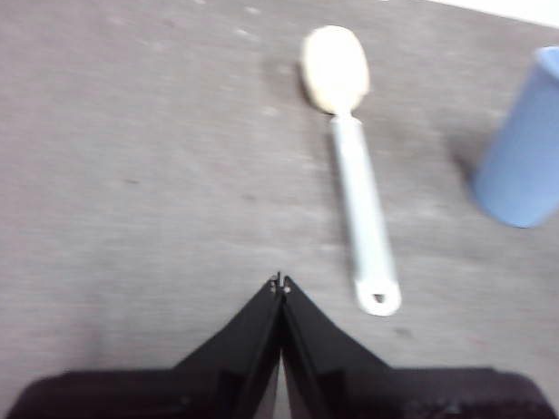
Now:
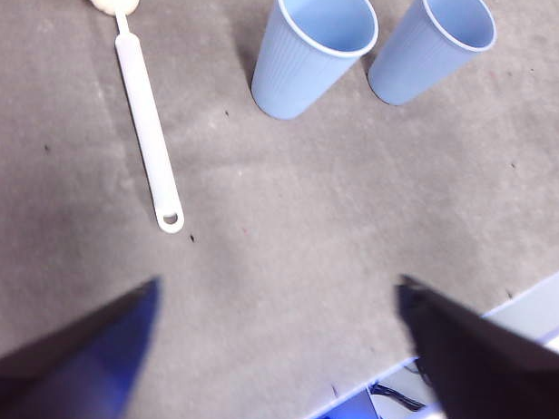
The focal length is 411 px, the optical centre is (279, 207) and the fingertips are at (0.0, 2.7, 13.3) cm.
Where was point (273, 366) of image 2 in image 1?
out of view
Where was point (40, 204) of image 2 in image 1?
[229, 244]
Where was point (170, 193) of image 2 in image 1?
[380, 270]
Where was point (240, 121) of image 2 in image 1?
[461, 216]
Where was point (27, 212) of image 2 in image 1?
[214, 249]
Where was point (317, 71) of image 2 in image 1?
out of view
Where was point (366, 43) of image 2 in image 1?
out of view
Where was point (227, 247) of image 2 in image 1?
[454, 357]
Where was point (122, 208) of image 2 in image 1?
[318, 271]
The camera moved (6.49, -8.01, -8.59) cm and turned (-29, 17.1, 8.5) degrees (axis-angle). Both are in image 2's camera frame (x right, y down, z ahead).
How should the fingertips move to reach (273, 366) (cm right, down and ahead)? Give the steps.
Match in image 1: out of view, so can't triangulate
Depth ≈ 30.6 cm
Right of the camera = (x - centre x) * depth / focal length = (273 - 279) * 30.6 / 411 = -0.4 cm
Down from the camera = (y - centre y) * depth / focal length = (366 - 207) * 30.6 / 411 = 11.8 cm
From the fingertips = (right, down, depth) - fingertips = (-0.4, 11.8, 30.6) - (0.0, 2.7, 13.3) = (-0.4, 9.1, 17.3) cm
Would the fingertips close on that exact spot? no
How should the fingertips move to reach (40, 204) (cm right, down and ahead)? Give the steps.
Match in image 1: (229, 244)
Lens distortion: small
Corrected for the turn = (229, 244) rotated by (29, -17.1, -8.5) degrees = (72, 37)
Disparity in y = 37 - 204 = -167 px
Pixels from centre = 37 - 207 = -170 px
Depth = (focal length * move down - pixels from centre * move ahead) / disparity = (411 * (-8.01) - (-170) * (-8.59)) / (-167) = (-3292.11 - 1460.3) / (-167) = -4752.41 / (-167) = 28.5 cm
Right of the camera = (x - centre x) * depth / focal length = (40 - 279) * 28.5 / 411 = -16.6 cm
Down from the camera = (y - centre y) * depth / focal length = (204 - 207) * 28.5 / 411 = -0.2 cm
From the fingertips = (right, down, depth) - fingertips = (-16.6, -0.2, 28.5) - (0.0, 2.7, 13.3) = (-16.6, -2.9, 15.2) cm
Would the fingertips close on that exact spot? no
